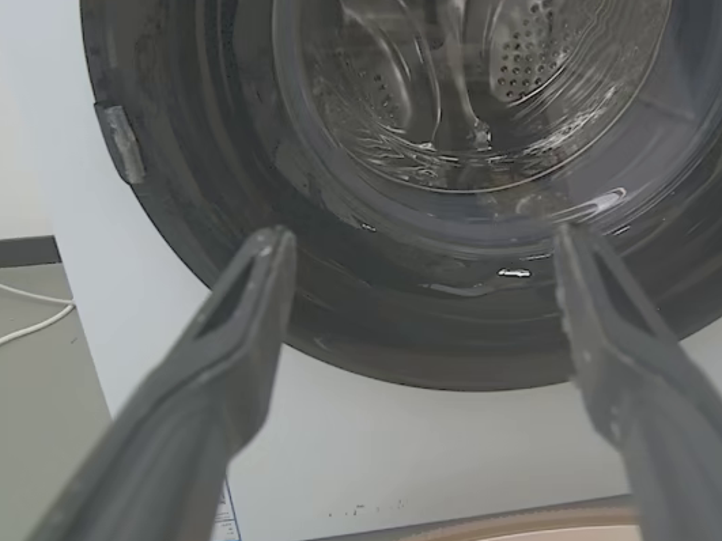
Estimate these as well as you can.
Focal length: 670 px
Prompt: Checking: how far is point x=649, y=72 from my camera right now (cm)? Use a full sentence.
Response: The camera sees point x=649, y=72 at a depth of 45.2 centimetres.

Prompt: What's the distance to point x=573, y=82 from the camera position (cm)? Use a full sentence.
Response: The distance between the camera and point x=573, y=82 comes out to 46.9 centimetres.

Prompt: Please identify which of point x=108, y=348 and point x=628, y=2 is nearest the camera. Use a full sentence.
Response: Between point x=108, y=348 and point x=628, y=2, the one more in the foreground is point x=628, y=2.

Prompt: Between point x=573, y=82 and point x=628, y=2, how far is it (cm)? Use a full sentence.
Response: Point x=628, y=2 and point x=573, y=82 sit about 6.8 centimetres from each other.

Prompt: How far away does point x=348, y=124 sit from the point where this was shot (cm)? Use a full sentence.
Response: Point x=348, y=124 appears at a camera distance of 47.2 centimetres.

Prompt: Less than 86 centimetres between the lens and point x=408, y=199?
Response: Yes

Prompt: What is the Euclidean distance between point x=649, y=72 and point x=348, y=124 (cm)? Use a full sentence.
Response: A string stretched from point x=649, y=72 to point x=348, y=124 would measure 22.1 centimetres.

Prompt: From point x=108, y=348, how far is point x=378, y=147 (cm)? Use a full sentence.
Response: A straight line from point x=108, y=348 to point x=378, y=147 would be 24.4 centimetres long.

